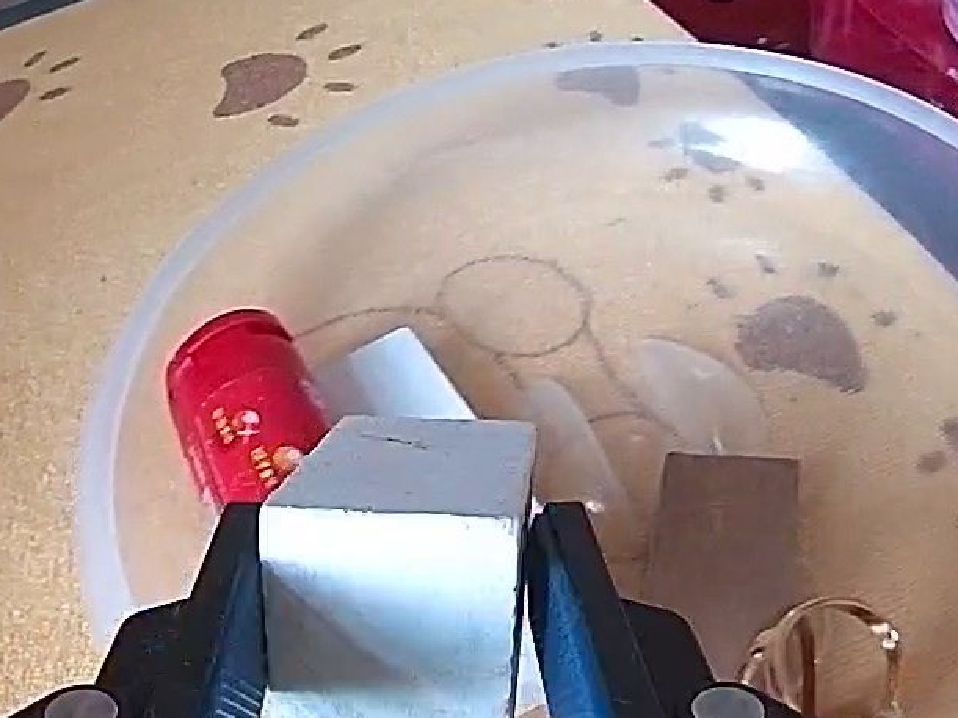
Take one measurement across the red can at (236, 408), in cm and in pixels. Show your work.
True size ~ 3.0 cm
Endpoints: (177, 437), (309, 375)
Apparent size = sqrt((309 - 177)**2 + (437 - 375)**2) = 146 px
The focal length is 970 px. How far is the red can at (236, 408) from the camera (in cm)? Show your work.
Distance = focal length * true size / apparent size = 970 * 3.0 / 146 = 19.9 cm
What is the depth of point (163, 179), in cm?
31.7
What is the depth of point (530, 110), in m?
0.279
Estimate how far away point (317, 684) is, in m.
0.108
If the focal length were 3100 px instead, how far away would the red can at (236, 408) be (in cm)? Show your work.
Distance = focal length * true size / apparent size = 3100 * 3.0 / 146 = 63.7 cm
